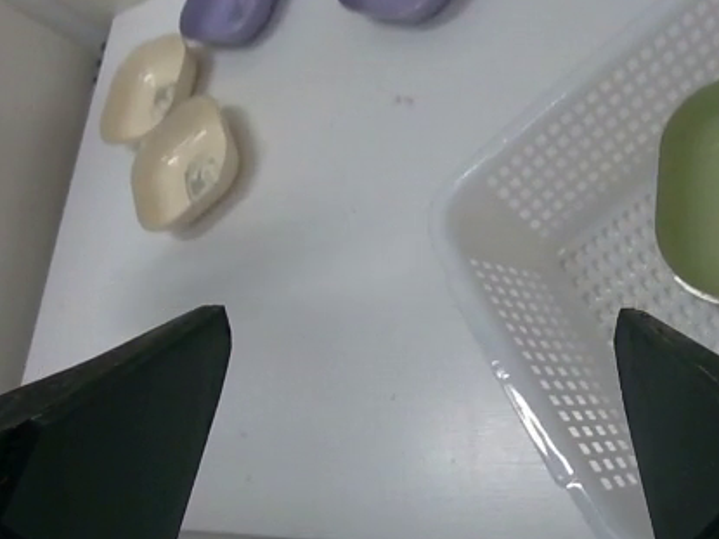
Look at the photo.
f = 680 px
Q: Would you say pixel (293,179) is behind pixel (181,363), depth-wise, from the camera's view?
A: Yes
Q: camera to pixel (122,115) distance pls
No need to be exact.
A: 923 millimetres from the camera.
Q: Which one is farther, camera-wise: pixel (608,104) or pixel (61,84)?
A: I think pixel (61,84).
